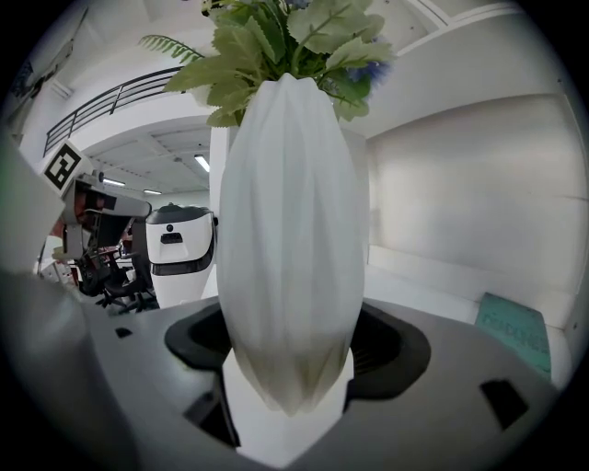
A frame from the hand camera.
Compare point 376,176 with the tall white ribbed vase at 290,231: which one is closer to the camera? The tall white ribbed vase at 290,231
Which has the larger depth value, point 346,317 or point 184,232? Point 184,232
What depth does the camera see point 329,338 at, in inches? 2.8 in
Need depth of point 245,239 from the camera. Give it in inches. 2.7 in
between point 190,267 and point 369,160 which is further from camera Point 190,267
